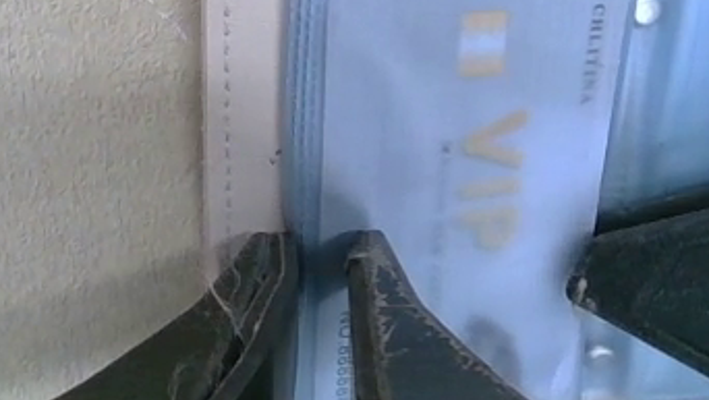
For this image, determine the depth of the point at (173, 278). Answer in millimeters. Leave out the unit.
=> 154
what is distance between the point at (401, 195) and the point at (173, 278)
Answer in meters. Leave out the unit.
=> 0.041
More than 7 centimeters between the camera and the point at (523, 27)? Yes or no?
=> Yes
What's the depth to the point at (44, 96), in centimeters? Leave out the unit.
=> 13.5
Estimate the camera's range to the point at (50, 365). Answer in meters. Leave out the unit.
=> 0.154
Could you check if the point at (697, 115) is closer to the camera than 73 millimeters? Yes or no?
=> No
